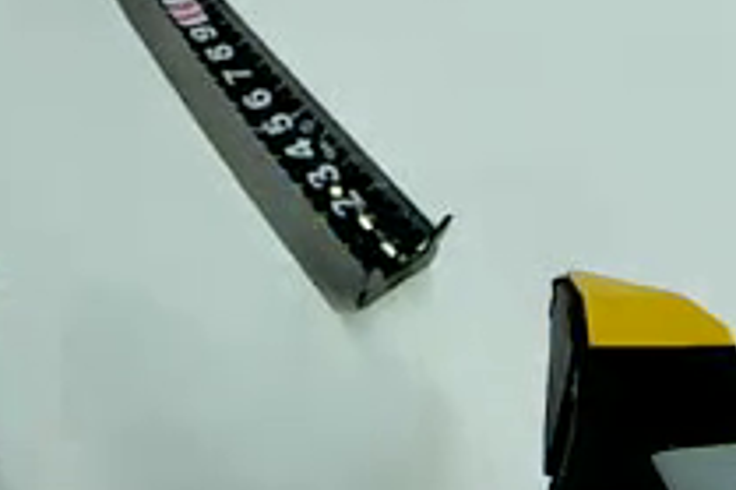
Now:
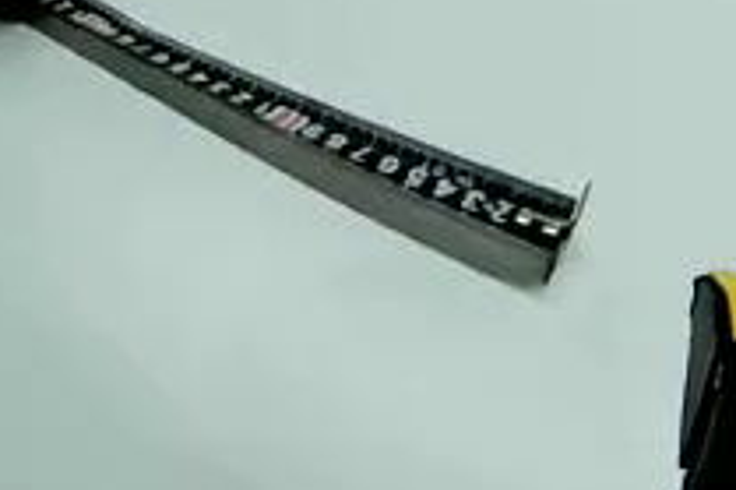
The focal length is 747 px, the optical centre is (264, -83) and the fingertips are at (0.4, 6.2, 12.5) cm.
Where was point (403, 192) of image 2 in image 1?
[255, 136]
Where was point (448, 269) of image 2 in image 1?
[274, 249]
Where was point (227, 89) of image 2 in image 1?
out of view
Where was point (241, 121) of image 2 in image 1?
out of view
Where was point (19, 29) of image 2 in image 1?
out of view
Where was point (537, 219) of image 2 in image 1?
[380, 230]
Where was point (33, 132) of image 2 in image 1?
out of view
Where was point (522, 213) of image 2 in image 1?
[369, 216]
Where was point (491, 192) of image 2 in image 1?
[348, 175]
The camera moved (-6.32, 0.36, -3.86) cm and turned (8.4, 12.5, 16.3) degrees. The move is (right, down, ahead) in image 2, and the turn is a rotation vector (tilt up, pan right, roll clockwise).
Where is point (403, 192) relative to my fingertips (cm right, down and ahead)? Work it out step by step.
Same point in image 1: (255, 136)
Lens distortion: significant, but it mostly cancels in the depth
Without the rotation = (255, 136) rotated by (-8.4, -12.5, -16.3) degrees = (170, 283)
Shift in x = 170 - 403 = -233 px
Pixels from centre = 170 - 264 = -94 px
Depth = (focal length * move right - pixels from centre * move ahead) / shift = (747 * (-6.32) - (-94) * (-3.86)) / (-233) = (-4721.04 - 362.84) / (-233) = -5083.88 / (-233) = 21.8 cm
Right of the camera ~ 4.3 cm
Down from the camera ~ 8.5 cm
From the fingertips = (right, down, depth) - fingertips = (4.3, 8.5, 21.8) - (0.4, 6.2, 12.5) = (3.9, 2.3, 9.3) cm
Is that point where the fingertips would close? no
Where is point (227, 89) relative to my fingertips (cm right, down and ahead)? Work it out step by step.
Same point in image 1: out of view, so can't triangulate
Estimated depth ~ 26.0 cm
Right of the camera = (x - centre x) * depth / focal length = (227 - 264) * 26.0 / 747 = -1.3 cm
Down from the camera = (y - centre y) * depth / focal length = (89 - (-83)) * 26.0 / 747 = 6.0 cm
From the fingertips = (right, down, depth) - fingertips = (-1.3, 6.0, 26.0) - (0.4, 6.2, 12.5) = (-1.7, -0.2, 13.5) cm
Is that point where the fingertips would close? no
